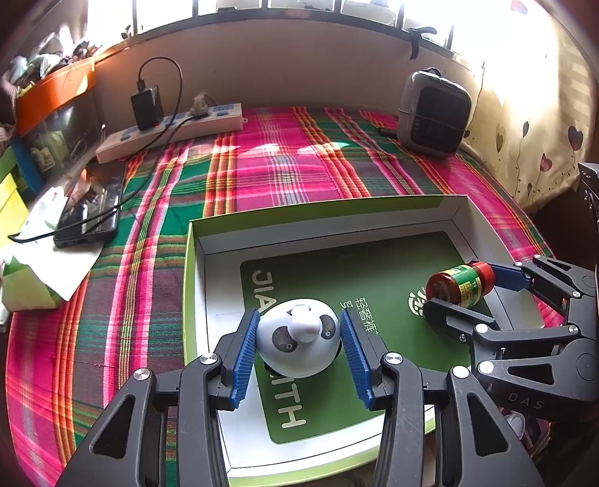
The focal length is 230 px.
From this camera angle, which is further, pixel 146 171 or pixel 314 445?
pixel 146 171

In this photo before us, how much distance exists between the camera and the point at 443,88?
22.8 centimetres

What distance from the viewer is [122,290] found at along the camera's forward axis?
0.134 meters

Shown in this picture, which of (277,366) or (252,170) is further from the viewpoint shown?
(252,170)

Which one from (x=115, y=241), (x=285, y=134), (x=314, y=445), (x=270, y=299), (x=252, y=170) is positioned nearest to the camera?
(x=314, y=445)

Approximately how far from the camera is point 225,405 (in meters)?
0.061

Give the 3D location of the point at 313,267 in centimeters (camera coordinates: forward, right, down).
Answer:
(15.7, 0.9, 1.6)

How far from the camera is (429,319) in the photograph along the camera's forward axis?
5.13 inches

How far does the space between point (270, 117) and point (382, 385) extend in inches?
15.46

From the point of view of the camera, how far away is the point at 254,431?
8.8 centimetres

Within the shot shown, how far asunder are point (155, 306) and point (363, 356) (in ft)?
0.432

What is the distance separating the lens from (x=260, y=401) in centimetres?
9.9

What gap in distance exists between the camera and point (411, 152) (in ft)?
1.005

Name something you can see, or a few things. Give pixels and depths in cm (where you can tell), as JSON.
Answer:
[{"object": "phone", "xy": [93, 208]}, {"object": "small grey heater", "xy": [434, 110], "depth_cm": 25.4}, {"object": "shallow box", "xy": [194, 284], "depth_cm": 11.9}, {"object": "white panda toy", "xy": [297, 337], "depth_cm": 10.0}, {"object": "power strip", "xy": [167, 129], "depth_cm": 26.9}]

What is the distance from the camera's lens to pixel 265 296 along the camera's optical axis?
141mm

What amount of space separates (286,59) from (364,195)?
1.144ft

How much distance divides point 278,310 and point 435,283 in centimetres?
10.5

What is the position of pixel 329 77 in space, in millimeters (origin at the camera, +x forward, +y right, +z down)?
(382, 60, -340)
